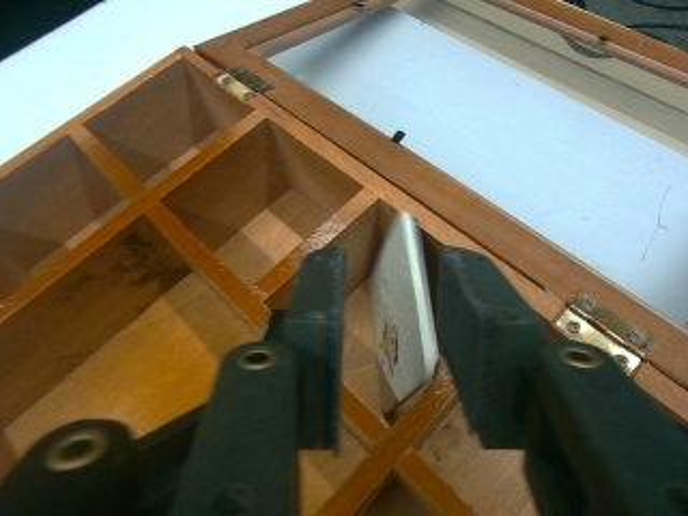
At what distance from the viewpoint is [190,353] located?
0.199 meters

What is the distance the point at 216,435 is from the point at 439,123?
8.63 inches

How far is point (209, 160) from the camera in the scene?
0.606 feet

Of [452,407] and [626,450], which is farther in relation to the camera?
[452,407]

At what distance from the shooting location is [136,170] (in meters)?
0.237

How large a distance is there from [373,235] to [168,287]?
0.328ft

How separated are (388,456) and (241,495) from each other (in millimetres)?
87

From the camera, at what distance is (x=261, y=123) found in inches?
7.55

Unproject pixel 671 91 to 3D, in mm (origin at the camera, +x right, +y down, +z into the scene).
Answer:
(167, -85, 233)

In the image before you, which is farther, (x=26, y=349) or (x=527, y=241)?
(x=26, y=349)

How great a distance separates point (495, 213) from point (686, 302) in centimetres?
9.3

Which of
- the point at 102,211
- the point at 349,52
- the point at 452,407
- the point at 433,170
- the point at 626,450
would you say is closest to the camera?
the point at 626,450

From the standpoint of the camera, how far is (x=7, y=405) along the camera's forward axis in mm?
187

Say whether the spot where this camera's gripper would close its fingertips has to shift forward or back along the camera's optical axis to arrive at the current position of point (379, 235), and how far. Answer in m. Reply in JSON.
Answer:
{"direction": "forward", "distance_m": 0.069}

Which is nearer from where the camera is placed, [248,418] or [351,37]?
[248,418]

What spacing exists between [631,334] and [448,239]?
0.060 metres

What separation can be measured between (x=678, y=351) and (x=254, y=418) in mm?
131

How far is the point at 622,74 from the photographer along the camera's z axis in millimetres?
243

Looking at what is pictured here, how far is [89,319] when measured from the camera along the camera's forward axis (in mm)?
191

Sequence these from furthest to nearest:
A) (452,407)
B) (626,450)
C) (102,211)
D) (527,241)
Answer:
(102,211)
(527,241)
(452,407)
(626,450)

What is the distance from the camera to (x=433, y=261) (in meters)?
0.158

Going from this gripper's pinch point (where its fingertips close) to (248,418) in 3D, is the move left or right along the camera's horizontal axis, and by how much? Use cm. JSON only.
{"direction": "left", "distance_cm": 2.3}

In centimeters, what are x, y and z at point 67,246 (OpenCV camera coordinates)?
(-13.7, -0.6, 23.3)

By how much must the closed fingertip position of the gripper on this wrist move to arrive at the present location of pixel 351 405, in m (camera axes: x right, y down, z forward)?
(-0.009, 0.036, 0.021)

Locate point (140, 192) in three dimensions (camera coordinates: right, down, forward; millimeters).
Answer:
(-78, -25, 181)

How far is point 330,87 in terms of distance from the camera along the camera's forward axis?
0.267 m

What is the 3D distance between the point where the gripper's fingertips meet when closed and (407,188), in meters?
0.067
